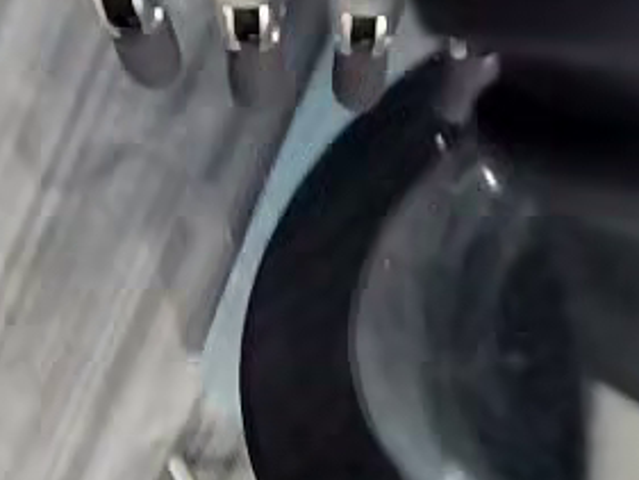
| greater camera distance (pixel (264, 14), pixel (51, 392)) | Pixel (51, 392). |
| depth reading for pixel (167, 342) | 82.6cm. |
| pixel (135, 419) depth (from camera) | 85.3cm. |
